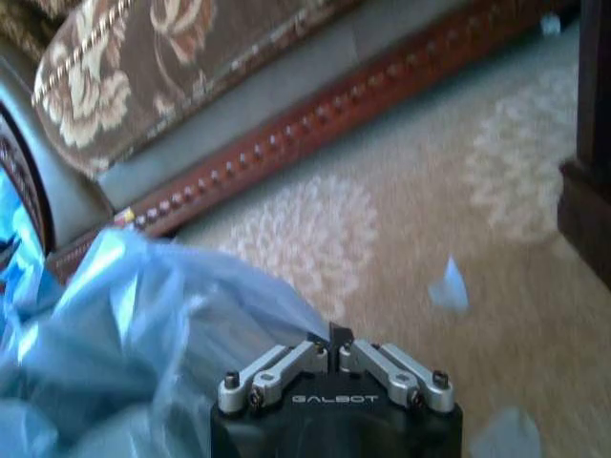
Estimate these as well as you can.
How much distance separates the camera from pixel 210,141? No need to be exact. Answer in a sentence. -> In camera coordinates, pixel 210,141 has a depth of 28 in.
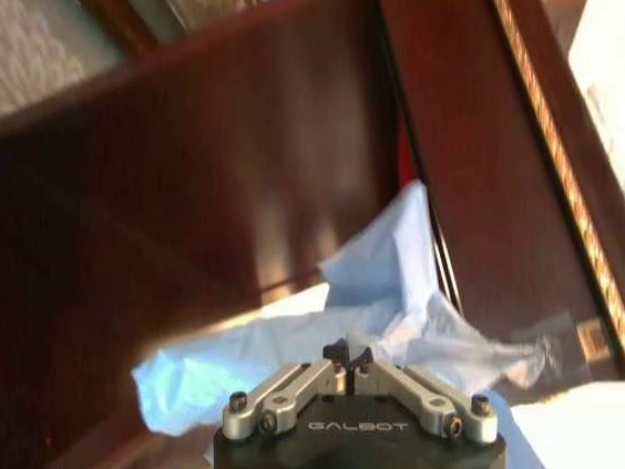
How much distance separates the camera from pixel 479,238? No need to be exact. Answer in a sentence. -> In camera coordinates, pixel 479,238 has a depth of 15 in.
